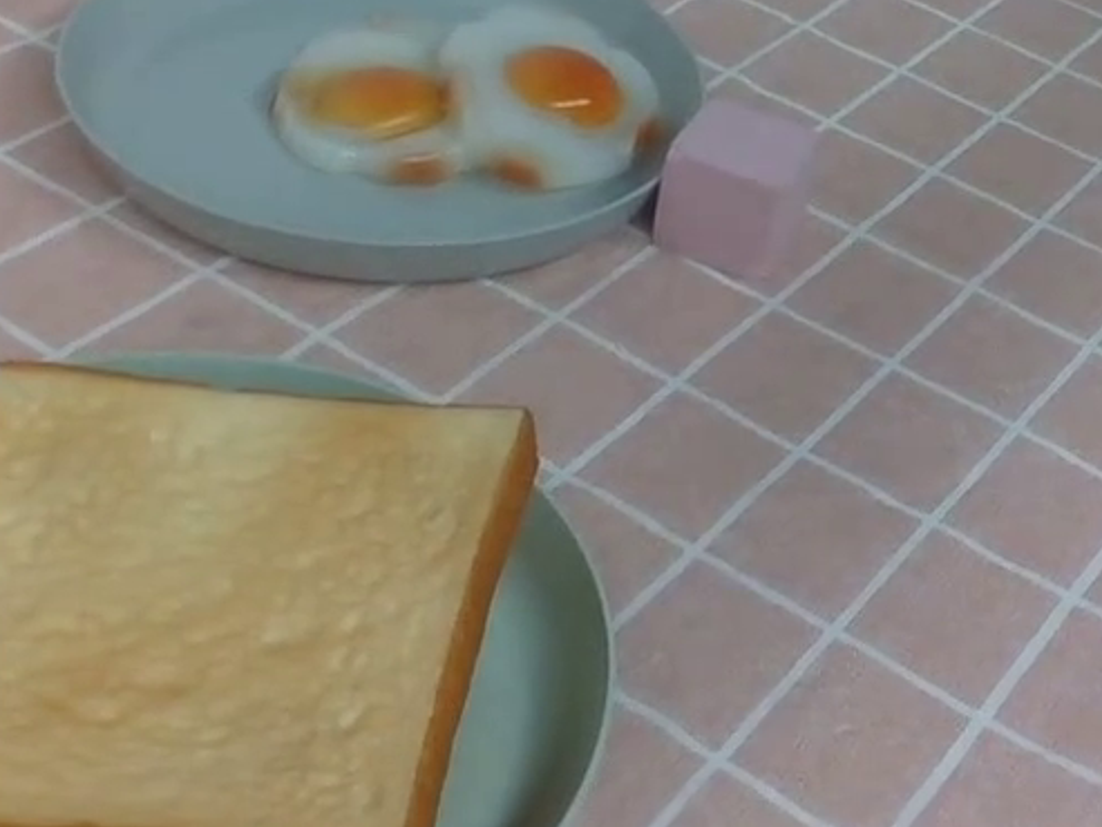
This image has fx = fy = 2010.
What's the pink cube's width, in inches?
=> 1.6 inches
What is the distance between the camera and the grey-blue plate at column 197, row 21, in inches?
=> 25.6 inches
